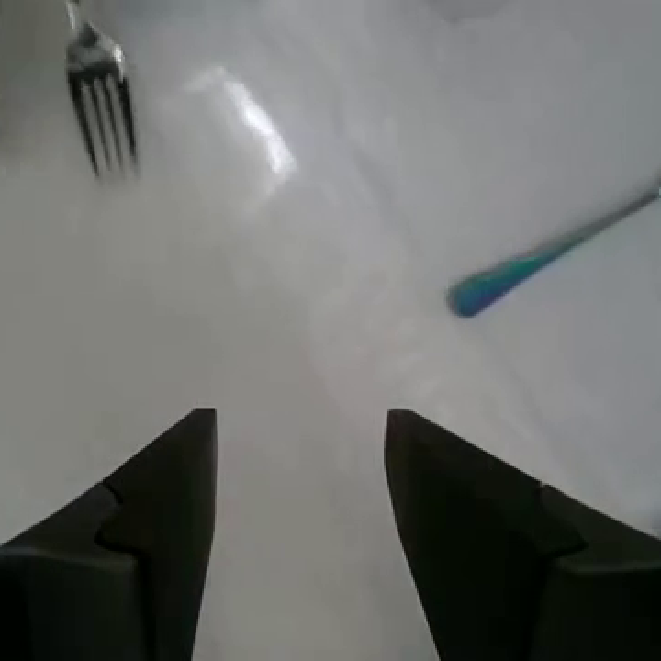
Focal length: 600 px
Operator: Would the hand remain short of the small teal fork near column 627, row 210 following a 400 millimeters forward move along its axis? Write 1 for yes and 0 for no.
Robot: 0
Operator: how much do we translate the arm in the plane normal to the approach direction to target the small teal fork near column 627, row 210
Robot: Right 179 millimeters; up 10 millimeters
